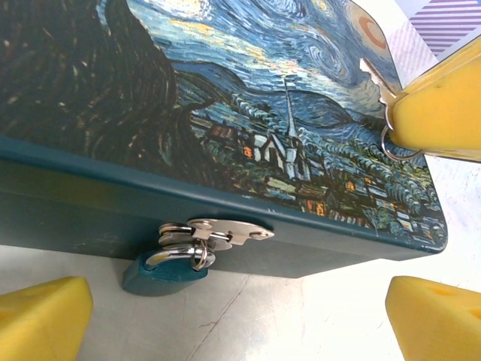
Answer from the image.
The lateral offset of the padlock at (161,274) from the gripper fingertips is 0.025 meters to the left.
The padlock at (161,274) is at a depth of 0.096 meters.
